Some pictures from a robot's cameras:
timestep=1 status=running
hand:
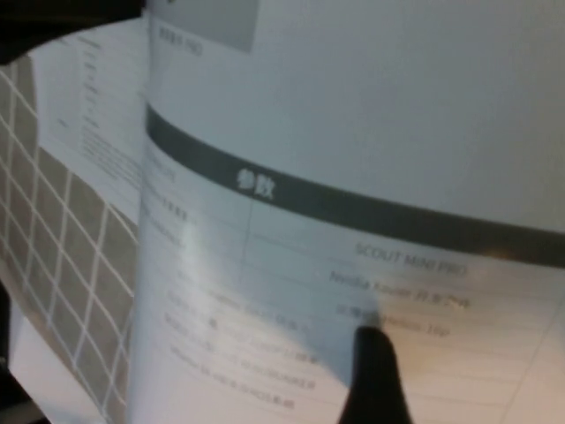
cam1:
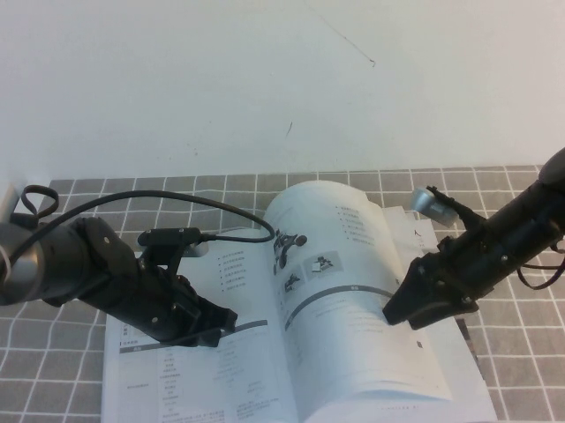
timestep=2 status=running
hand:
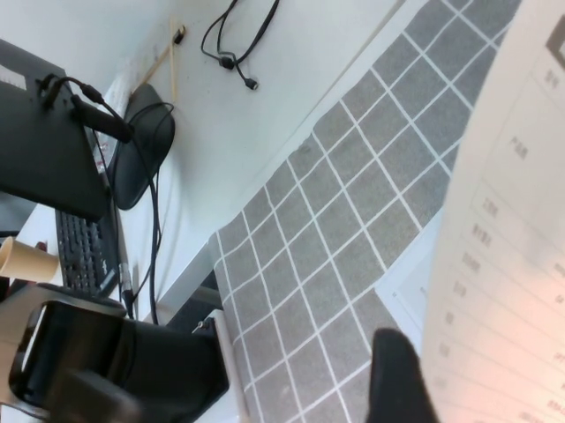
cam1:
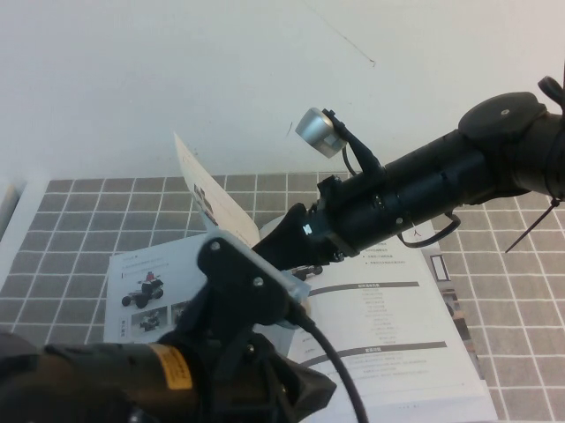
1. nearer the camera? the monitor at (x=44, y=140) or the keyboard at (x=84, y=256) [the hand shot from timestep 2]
Should be the monitor.
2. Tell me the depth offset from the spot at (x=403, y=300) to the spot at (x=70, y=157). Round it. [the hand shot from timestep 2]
The spot at (x=70, y=157) is farther by 12 in.
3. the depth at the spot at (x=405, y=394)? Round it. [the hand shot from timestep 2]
About 3 in.
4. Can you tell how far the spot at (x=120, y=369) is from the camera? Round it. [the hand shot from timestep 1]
I'd say 15 in.
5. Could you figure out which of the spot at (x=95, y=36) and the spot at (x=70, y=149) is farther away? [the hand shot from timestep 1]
The spot at (x=70, y=149) is the farther one.
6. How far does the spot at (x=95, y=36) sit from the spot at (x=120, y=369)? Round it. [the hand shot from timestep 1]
~9 in
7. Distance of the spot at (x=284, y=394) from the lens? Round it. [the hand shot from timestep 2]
Approximately 17 in.
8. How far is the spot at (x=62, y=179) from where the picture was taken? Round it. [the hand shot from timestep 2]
I'd say 25 in.
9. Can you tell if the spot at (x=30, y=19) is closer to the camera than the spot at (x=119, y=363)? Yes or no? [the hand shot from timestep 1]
yes
